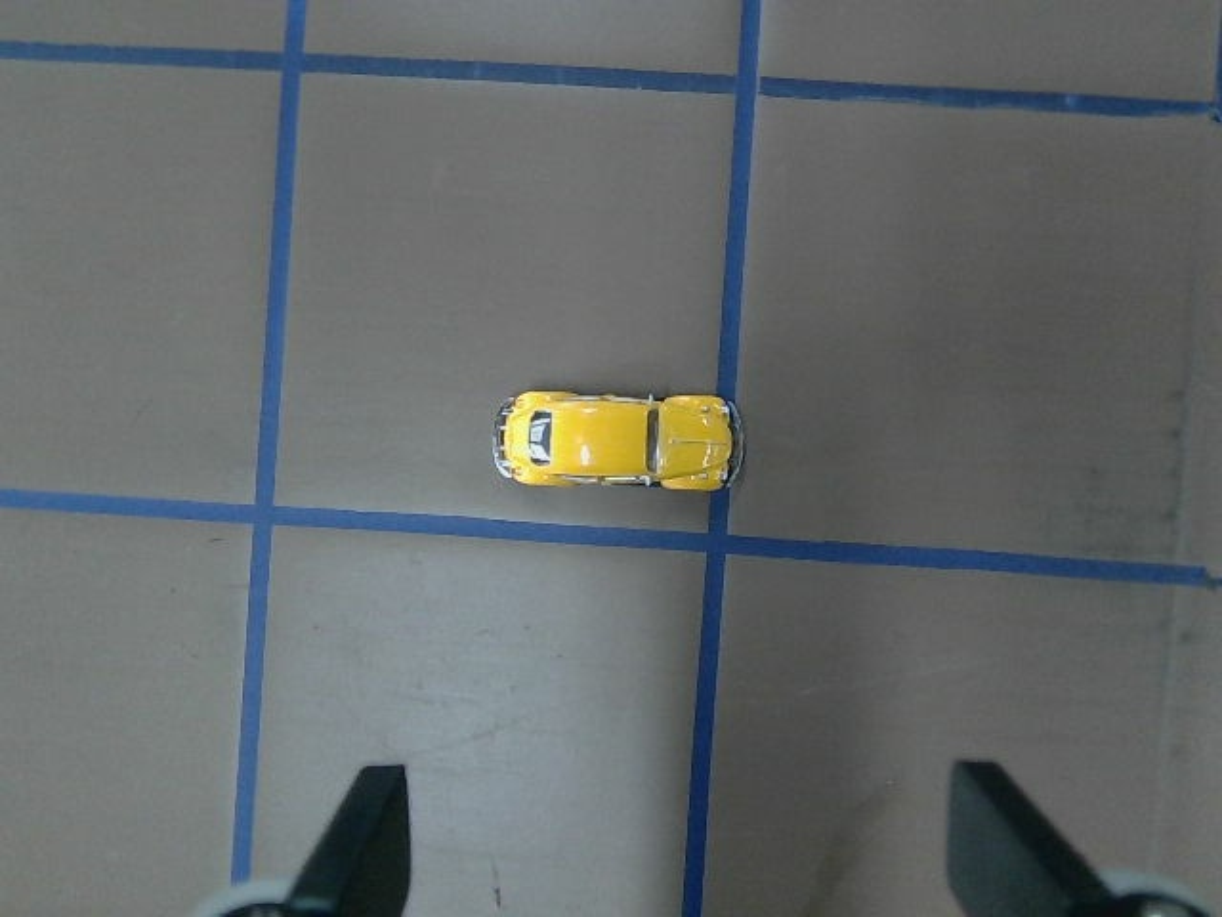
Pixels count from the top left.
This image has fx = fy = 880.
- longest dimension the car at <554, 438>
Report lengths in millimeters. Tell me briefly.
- Taking its longest dimension, the car at <554, 438> measures about 128 millimeters.
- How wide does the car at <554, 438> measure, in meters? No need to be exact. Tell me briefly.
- For the car at <554, 438>, the width is 0.04 meters.
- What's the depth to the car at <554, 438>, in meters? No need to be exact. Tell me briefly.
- From the viewpoint of this photo, the car at <554, 438> is 0.43 meters away.
